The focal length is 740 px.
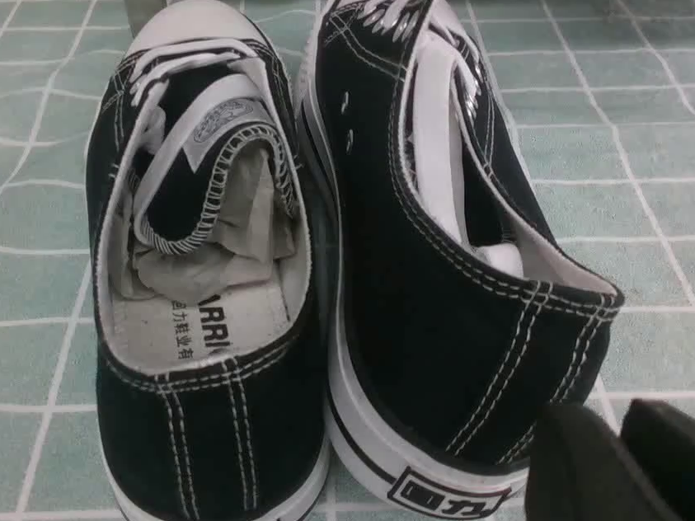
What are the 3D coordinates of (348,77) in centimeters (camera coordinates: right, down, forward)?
(0.0, -6.4, 26.1)

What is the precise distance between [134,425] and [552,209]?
23.9cm

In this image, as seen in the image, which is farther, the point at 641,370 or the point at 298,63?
the point at 298,63

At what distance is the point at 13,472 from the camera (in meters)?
0.250

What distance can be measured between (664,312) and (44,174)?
0.949 feet

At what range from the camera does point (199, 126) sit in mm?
242

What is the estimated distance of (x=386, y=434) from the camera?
0.202m

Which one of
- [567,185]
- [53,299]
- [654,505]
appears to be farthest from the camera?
[567,185]

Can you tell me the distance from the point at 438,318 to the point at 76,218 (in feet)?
0.707

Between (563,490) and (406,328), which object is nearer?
(563,490)

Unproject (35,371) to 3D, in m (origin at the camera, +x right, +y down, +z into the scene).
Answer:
(-0.119, 0.042, 0.279)

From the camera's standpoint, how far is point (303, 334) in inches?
8.23

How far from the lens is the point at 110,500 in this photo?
0.801 ft

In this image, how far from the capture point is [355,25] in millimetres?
277

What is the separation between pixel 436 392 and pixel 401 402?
0.013 m

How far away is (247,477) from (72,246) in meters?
0.172

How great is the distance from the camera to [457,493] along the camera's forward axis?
202 millimetres

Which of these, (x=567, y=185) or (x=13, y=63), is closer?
(x=567, y=185)

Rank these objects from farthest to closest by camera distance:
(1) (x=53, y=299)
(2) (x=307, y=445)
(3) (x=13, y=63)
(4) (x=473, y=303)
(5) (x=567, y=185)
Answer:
(3) (x=13, y=63) > (5) (x=567, y=185) > (1) (x=53, y=299) > (2) (x=307, y=445) > (4) (x=473, y=303)

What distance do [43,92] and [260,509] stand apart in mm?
306

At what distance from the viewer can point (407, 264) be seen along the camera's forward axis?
191 millimetres

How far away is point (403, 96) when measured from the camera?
22.7cm

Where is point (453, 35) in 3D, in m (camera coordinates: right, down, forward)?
(0.037, -0.079, 0.264)
